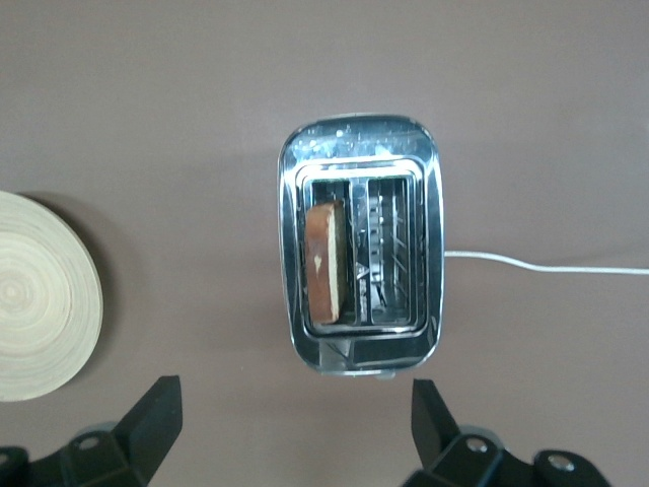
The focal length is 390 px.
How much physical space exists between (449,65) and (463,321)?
0.351 m

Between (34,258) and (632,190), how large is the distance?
838mm

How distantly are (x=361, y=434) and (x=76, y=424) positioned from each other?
0.443 meters

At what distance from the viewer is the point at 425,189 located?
0.360 metres

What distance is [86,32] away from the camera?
52.2 centimetres

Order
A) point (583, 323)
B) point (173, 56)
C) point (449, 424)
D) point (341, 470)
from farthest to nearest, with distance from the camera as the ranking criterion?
point (341, 470), point (583, 323), point (173, 56), point (449, 424)

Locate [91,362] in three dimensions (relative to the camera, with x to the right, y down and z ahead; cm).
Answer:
(-35.7, 17.9, 59.1)

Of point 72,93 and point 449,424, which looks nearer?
point 449,424

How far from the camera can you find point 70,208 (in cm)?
55.8

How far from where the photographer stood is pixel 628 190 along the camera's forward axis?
0.529 metres

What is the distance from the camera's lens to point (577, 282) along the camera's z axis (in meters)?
0.549

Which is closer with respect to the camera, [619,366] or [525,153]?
[525,153]

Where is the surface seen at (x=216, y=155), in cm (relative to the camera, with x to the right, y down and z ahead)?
(-15.2, -12.3, 54.0)

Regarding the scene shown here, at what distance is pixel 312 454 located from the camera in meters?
0.599

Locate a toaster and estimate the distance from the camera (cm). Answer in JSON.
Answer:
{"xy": [350, 352], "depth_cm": 38.5}

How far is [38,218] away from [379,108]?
0.490 meters

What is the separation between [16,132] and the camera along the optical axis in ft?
1.785

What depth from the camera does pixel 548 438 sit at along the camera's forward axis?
584 millimetres
